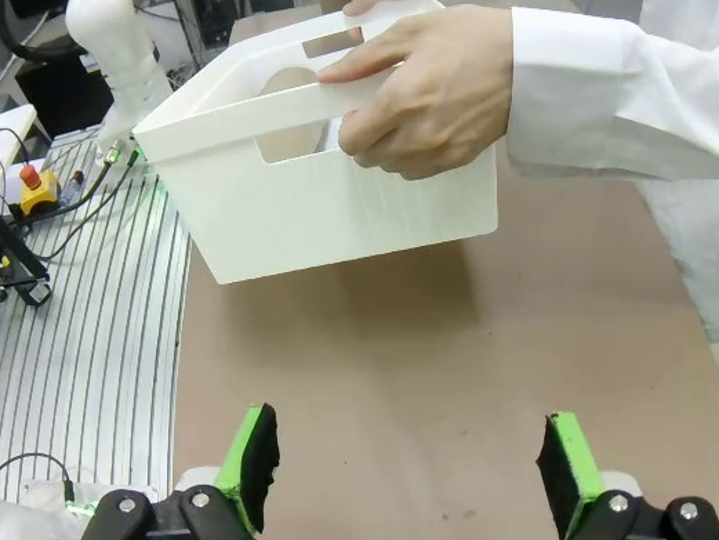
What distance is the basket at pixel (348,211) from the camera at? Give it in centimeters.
38.8
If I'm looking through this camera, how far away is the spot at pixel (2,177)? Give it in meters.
0.839
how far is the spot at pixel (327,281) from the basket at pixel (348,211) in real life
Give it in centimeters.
19.2
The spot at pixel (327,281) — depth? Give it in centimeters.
56.9
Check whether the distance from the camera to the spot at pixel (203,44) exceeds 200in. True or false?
False.
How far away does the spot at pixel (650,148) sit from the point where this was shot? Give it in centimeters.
27.2
